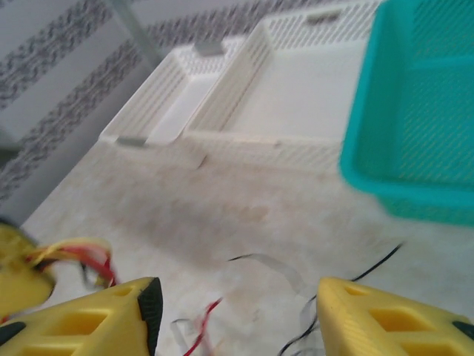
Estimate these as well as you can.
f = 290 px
* **gap fingertips the teal basket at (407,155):** 35.5 centimeters
